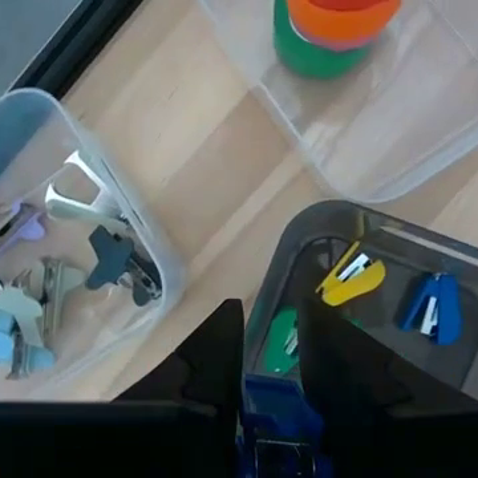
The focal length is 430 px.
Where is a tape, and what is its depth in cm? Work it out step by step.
Position in the image: (311, 60)
Edges: (274, 27), (349, 69)
Apparent size = sqrt((349 - 274)^2 + (69 - 27)^2) = 86 px
True size ≈ 5.2 cm
Depth = focal length * true size / apparent size = 430 * 5.2 / 86 = 26.0 cm
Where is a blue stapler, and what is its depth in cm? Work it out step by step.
Position in the image: (438, 299)
Edges: (427, 335), (452, 276)
Apparent size = sqrt((452 - 427)^2 + (335 - 276)^2) = 64 px
True size ≈ 3.6 cm
Depth = focal length * true size / apparent size = 430 * 3.6 / 64 = 24.2 cm
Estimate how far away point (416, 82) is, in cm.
26.7
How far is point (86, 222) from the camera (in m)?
0.289
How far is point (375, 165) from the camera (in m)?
0.269
